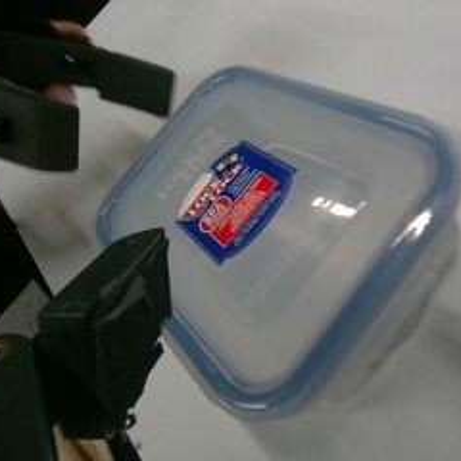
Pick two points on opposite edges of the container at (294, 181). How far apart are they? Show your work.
Physical size ~ 12.6 cm
Opposite edges: (160, 131), (408, 331)
Size in the image = sqrt((408 - 160)**2 + (331 - 131)**2) = 319 px
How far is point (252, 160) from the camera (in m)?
0.143
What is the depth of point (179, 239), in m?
0.145
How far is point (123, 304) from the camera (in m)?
0.073
